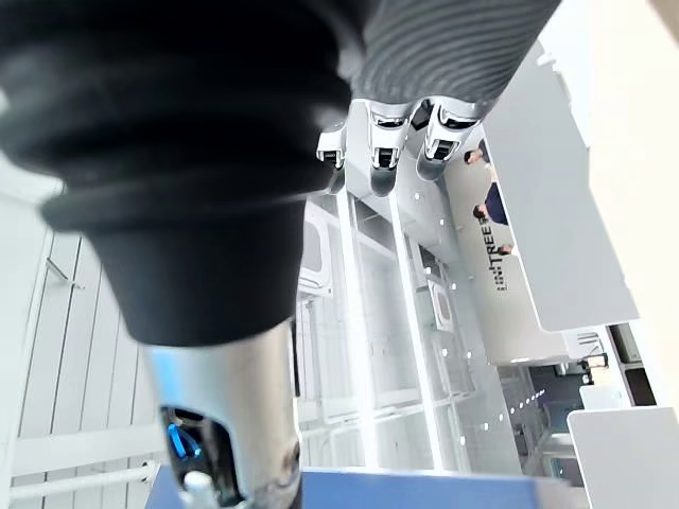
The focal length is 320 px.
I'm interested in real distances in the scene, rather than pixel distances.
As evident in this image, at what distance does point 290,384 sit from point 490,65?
98mm

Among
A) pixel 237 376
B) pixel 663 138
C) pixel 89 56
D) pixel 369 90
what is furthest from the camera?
pixel 663 138

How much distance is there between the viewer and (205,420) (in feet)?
0.23

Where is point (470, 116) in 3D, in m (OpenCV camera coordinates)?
(0.044, -0.047, 0.100)

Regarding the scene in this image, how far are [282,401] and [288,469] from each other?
18 mm

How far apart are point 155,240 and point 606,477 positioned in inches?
47.81

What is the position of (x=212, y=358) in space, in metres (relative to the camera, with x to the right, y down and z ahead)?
(-0.024, 0.018, 0.064)

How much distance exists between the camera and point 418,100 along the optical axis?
10.2 cm

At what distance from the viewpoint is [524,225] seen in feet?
3.53

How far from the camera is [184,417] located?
0.07 meters

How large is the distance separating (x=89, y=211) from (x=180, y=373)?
3.5 cm

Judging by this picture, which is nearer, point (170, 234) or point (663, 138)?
point (170, 234)

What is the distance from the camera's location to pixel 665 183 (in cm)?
20.1

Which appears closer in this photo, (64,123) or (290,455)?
(64,123)

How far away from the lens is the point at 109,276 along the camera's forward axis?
61mm

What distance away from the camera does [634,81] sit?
0.649 feet

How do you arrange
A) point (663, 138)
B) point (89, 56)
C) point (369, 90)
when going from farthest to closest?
point (663, 138)
point (369, 90)
point (89, 56)

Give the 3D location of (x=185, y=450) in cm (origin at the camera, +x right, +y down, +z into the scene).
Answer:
(-3.3, 4.1, 7.1)

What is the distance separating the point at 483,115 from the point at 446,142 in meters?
0.04

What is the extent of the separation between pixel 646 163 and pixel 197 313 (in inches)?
11.63

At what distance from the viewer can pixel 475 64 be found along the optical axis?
0.08m

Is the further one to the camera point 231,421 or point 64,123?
point 231,421

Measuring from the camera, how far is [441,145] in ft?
0.48
